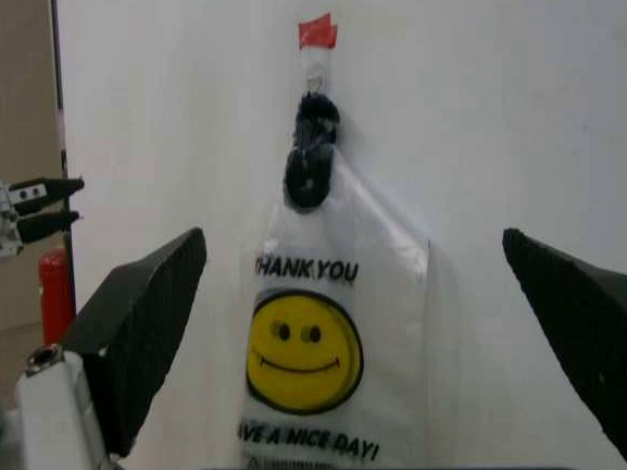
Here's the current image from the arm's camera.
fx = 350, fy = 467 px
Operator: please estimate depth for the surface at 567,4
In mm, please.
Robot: 309mm
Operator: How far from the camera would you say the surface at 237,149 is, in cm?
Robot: 55.0cm
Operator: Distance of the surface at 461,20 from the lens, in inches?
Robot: 14.1in
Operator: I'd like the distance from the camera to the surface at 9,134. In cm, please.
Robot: 183.0cm
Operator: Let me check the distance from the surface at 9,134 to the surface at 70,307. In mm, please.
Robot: 1411mm
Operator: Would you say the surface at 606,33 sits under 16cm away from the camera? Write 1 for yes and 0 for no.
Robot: 0
